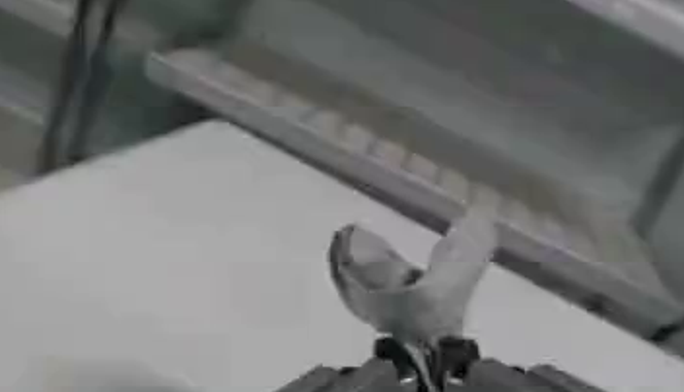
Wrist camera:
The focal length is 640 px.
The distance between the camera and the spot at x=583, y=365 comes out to 52 centimeters.
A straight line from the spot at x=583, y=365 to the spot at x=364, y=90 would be 83 centimeters long.
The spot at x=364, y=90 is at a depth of 126 centimeters.
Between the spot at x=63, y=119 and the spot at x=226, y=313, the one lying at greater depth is the spot at x=63, y=119.
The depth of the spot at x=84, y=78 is 88 centimeters.
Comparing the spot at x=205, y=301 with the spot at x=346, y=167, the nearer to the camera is the spot at x=205, y=301.
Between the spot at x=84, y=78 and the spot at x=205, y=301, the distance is 60 centimeters.
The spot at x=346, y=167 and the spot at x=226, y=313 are 61 centimeters apart.
